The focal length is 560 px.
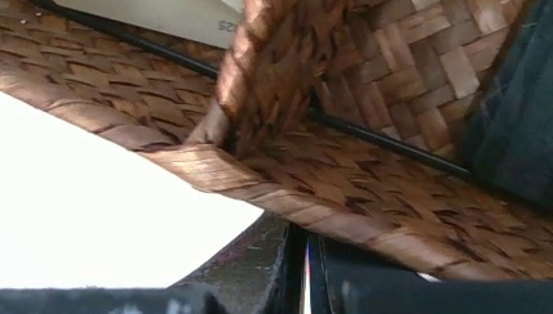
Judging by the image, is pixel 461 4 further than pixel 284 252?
Yes

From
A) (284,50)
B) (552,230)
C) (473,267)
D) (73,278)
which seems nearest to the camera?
(473,267)

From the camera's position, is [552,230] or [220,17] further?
[220,17]

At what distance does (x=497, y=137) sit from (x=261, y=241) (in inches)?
3.07

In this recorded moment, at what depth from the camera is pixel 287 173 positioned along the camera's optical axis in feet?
0.332

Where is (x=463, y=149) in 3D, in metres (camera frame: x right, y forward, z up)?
(0.050, 0.146, 0.002)

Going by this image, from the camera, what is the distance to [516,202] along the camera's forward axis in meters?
0.144

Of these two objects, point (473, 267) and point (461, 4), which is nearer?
point (473, 267)

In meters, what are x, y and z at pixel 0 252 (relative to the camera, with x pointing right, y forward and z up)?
(-0.096, 0.207, -0.033)

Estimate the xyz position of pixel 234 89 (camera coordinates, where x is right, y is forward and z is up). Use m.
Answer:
(-0.007, 0.093, 0.011)

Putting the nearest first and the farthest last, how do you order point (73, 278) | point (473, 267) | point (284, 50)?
1. point (473, 267)
2. point (284, 50)
3. point (73, 278)

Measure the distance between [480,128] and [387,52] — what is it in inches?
1.26

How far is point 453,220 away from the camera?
0.107 m

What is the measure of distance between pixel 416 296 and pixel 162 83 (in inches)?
4.55

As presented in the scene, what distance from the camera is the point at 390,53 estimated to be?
0.148 meters

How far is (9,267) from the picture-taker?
0.207 meters

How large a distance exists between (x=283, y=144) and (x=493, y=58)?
0.063m

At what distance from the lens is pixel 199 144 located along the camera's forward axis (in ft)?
0.306

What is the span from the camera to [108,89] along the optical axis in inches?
4.75

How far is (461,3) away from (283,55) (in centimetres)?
6.2

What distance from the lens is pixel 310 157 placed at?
0.119 meters

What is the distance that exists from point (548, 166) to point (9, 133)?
0.170 m

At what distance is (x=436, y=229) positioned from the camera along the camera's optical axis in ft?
0.312
